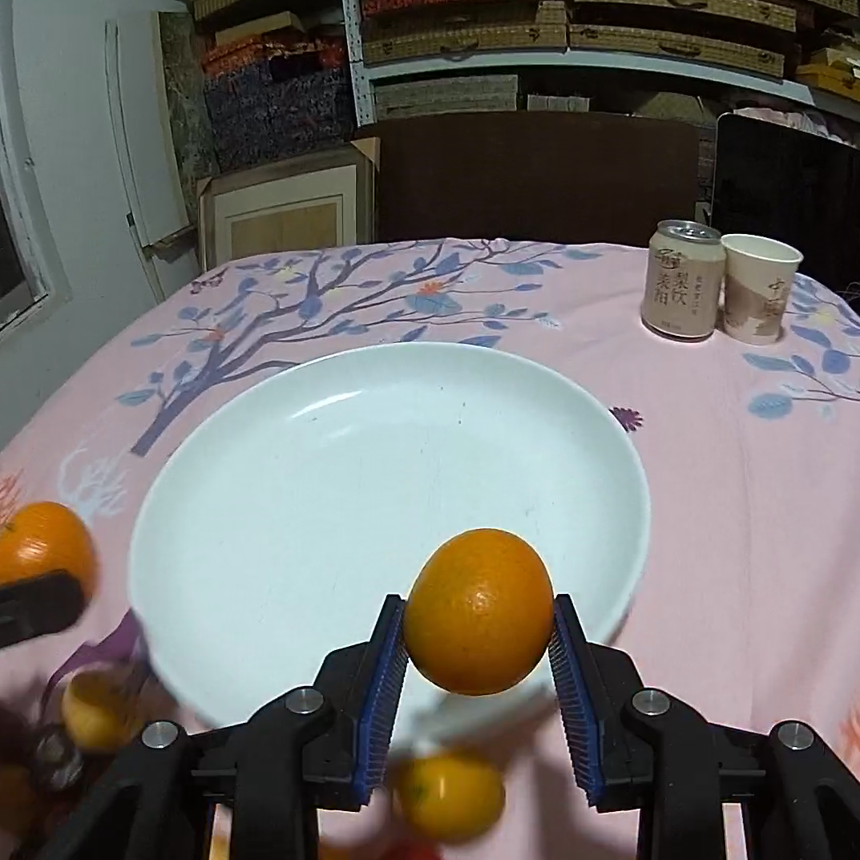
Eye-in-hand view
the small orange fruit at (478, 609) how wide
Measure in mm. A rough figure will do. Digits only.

34

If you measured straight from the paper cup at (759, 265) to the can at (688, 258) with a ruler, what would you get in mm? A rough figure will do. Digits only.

61

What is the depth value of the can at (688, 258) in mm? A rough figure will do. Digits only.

326

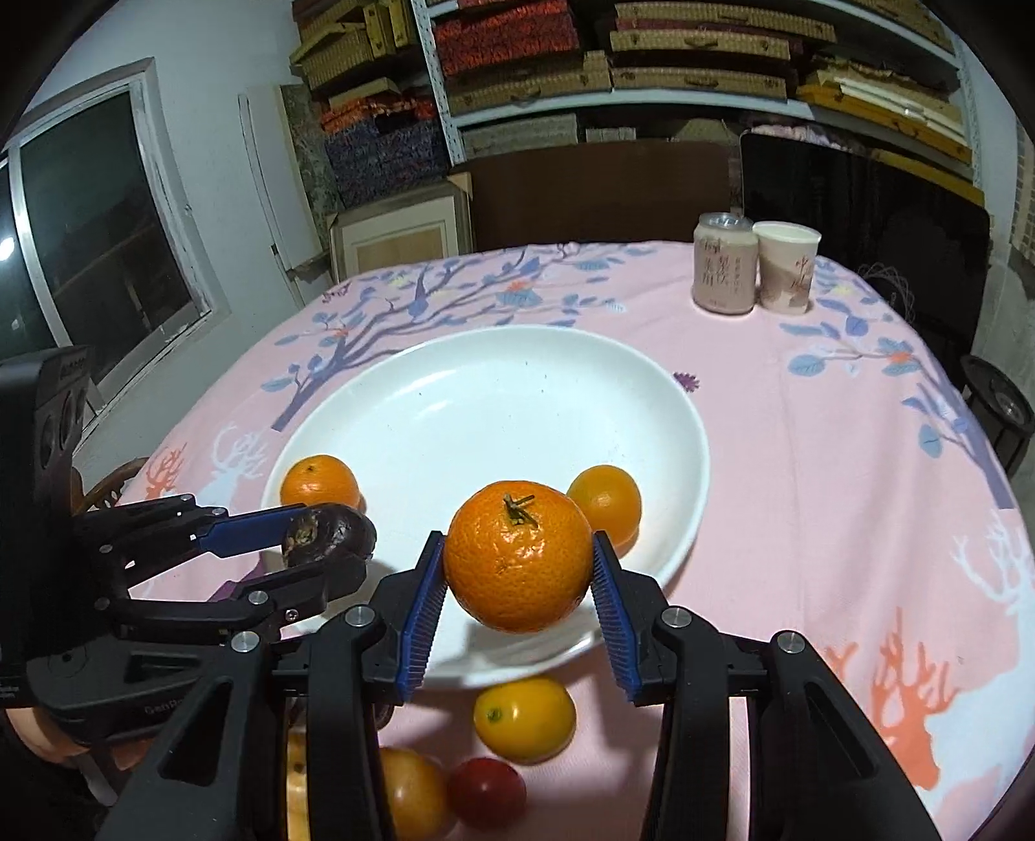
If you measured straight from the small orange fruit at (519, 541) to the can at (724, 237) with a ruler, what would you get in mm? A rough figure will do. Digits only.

335

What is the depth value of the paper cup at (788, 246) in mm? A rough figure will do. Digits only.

272

